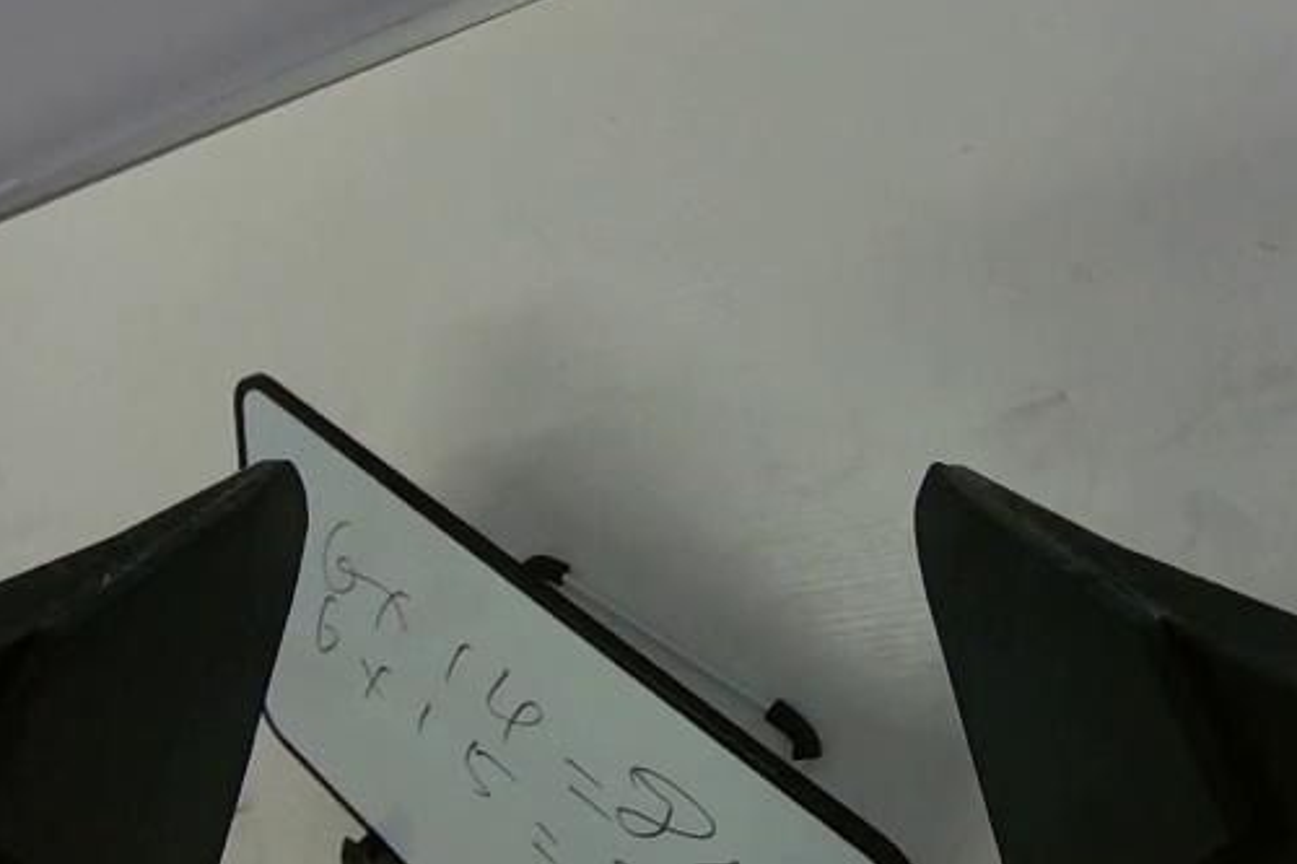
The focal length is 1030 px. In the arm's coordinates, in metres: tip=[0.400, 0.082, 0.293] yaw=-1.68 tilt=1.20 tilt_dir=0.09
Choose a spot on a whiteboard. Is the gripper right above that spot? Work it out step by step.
Whiteboard: pixel (582, 813)
Going straight down, the gripper lands at: (935, 581)
Error right in the picture ≈ -0.101 m
Error up in the picture ≈ -0.078 m
Picture right, in the arm's axes = (cos(yaw), sin(yaw)) = (cos(-1.68), sin(-1.68)) = (-0.109, -0.994)
Picture up, in the arm's axes = (-sin(yaw), cos(yaw)) = (0.994, -0.109)
Move = error right × picture right + error up × picture up = -0.101 × (-0.109, -0.994) + (-0.078) × (0.994, -0.109) = (-0.067, 0.109) m
Goal = tip + move = (0.400, 0.082) + (-0.067, 0.109) = (0.333, 0.191) m
Distance to move = √((-0.067)² + 0.109²) = 0.128 m
Lined up (within 0.02 m)? 0.128 ≥ 0.02, so no
